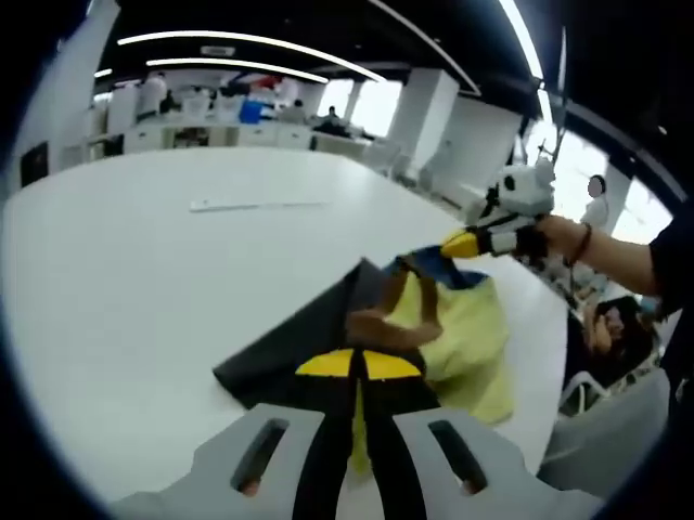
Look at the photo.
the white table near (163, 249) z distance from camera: 22 centimetres
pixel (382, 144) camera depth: 241 centimetres
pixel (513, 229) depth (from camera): 24 centimetres
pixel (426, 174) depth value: 345 centimetres
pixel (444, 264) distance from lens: 26 centimetres
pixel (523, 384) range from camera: 20 centimetres
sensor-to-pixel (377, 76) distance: 440 centimetres
